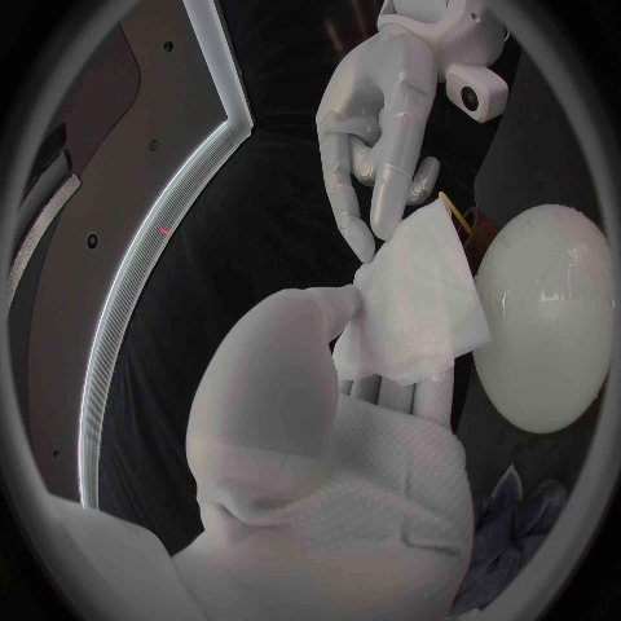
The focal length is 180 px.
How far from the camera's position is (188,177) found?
920 mm

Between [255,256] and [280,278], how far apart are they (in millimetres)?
170

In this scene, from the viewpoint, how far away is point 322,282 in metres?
0.694

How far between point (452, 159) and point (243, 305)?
1280 millimetres

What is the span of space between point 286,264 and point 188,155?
102.2 centimetres

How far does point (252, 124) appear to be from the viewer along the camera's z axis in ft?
3.652

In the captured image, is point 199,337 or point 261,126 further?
point 261,126

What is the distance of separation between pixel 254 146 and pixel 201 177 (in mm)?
439

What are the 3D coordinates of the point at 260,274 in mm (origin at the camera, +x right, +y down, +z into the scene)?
(-232, -131, 757)

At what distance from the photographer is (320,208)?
0.802 meters

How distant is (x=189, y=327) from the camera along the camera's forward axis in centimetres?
75.3

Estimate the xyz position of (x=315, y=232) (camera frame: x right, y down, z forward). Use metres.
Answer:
(0.011, -0.290, 0.769)

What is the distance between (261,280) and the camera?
0.748 metres

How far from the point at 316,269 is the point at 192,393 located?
28.20 inches

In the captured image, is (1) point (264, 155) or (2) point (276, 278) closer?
(2) point (276, 278)

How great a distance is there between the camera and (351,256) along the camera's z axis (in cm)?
70.4

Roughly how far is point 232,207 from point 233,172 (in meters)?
0.315

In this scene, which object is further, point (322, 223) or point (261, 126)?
point (261, 126)

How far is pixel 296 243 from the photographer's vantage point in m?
0.768

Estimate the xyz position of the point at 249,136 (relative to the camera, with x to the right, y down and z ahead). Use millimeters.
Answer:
(-535, -1180, 1144)

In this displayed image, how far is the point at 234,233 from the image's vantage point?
2.799ft
